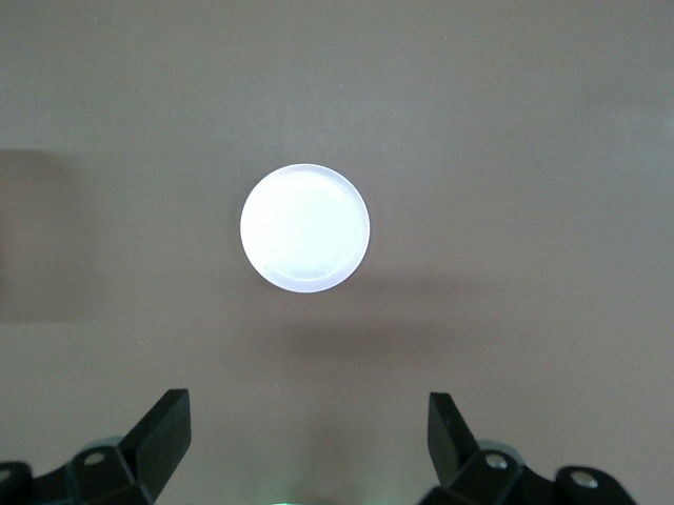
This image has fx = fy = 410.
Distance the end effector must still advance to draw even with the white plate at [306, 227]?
44.0 centimetres
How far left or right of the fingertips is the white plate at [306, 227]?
left: 3.3 centimetres
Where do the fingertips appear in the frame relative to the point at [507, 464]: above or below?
above
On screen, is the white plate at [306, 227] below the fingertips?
no
